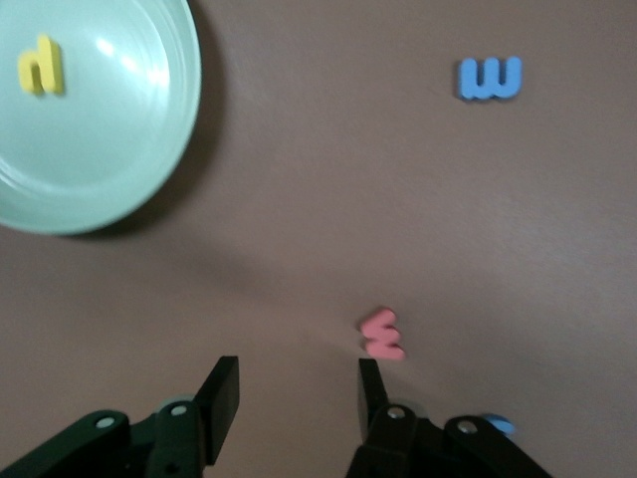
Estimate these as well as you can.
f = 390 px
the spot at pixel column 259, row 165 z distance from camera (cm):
25.9
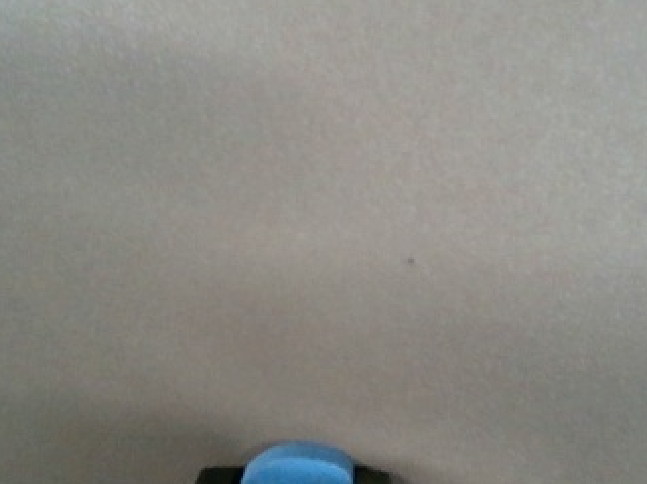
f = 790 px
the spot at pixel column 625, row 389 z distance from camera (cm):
15.0
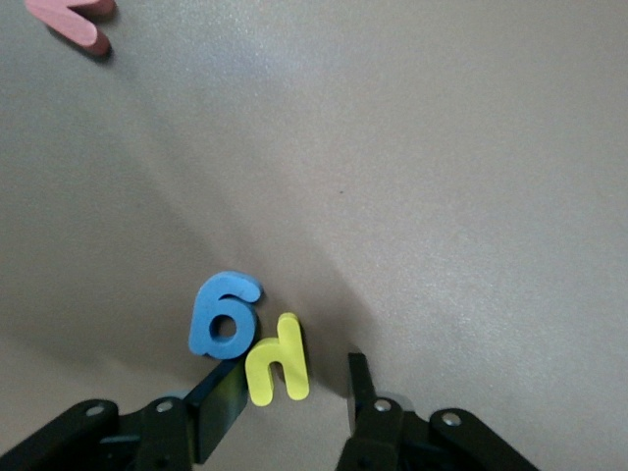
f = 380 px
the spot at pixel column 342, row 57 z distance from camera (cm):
13.7
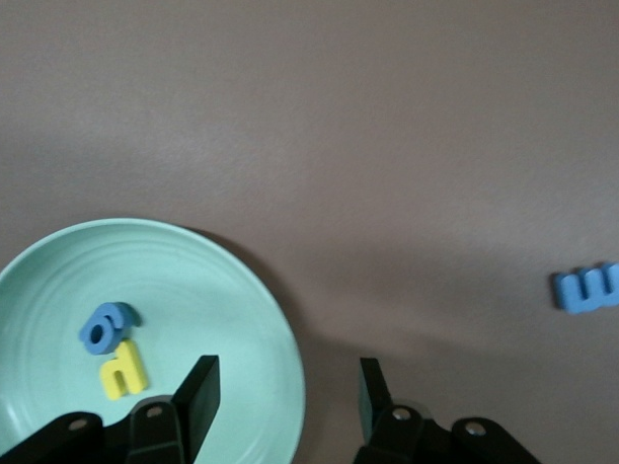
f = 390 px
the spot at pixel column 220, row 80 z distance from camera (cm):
23.8
